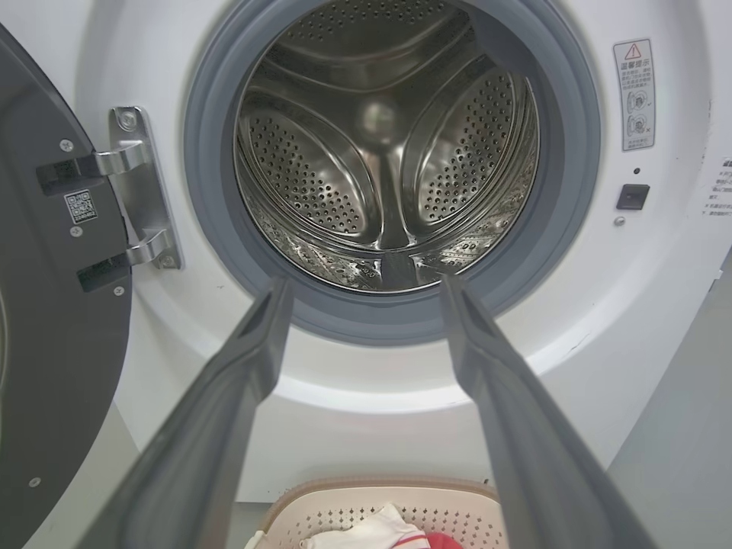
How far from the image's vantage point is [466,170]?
712 mm

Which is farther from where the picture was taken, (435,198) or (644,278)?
(435,198)

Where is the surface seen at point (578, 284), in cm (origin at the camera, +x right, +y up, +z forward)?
(20.8, -1.0, 36.2)

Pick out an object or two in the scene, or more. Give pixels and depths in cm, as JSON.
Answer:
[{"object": "drum", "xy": [383, 152], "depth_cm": 69.4}]

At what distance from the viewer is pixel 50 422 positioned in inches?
11.15

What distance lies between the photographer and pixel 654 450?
0.63m

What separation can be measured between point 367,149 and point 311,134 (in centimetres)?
10.6

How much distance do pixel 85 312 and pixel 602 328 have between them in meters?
0.45

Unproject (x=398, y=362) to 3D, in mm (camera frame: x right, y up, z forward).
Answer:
(36, -97, 421)

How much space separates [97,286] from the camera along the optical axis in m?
0.29

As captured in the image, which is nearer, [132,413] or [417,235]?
[132,413]

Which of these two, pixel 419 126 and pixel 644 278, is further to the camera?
pixel 419 126

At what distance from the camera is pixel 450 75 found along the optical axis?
0.62 metres

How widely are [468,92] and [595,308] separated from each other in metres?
0.45

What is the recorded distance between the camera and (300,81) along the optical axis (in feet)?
2.06

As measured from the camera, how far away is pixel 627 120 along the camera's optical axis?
0.28m

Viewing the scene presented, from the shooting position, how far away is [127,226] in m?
0.33

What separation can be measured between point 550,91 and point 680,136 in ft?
0.37
